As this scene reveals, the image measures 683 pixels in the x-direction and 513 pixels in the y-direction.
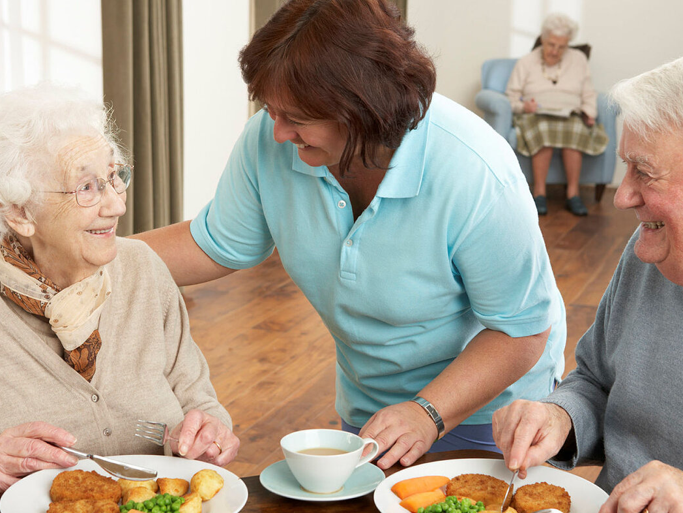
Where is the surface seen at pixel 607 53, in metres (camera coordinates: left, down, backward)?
(-2.45, -1.86, -7.88)

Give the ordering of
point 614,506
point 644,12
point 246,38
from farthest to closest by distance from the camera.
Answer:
1. point 644,12
2. point 246,38
3. point 614,506

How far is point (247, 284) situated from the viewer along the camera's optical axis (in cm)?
493

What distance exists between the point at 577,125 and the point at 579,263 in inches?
82.4

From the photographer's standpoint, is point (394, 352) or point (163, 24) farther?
point (163, 24)

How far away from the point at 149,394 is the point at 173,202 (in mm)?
3340

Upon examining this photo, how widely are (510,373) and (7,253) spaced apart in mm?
840

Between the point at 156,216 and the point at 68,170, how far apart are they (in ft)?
10.5

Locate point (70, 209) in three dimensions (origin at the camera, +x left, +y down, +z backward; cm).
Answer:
(42, -7, -135)

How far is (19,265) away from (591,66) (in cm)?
740

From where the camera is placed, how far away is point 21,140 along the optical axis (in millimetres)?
1311

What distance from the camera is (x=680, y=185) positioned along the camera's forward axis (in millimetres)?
1115

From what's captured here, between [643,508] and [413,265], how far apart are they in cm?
58

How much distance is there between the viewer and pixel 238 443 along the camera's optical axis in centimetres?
136

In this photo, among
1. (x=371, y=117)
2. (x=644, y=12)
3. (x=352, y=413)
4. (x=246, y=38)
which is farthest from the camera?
(x=644, y=12)

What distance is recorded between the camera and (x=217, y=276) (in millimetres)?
1777

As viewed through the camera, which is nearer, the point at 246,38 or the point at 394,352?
the point at 394,352

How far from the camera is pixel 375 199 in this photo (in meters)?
1.42

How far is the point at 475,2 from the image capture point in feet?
26.9

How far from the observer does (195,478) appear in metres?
1.11

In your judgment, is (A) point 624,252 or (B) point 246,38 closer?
(A) point 624,252

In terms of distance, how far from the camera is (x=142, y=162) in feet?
14.1

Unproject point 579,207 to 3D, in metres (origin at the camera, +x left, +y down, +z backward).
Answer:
(-1.90, -0.39, -6.85)
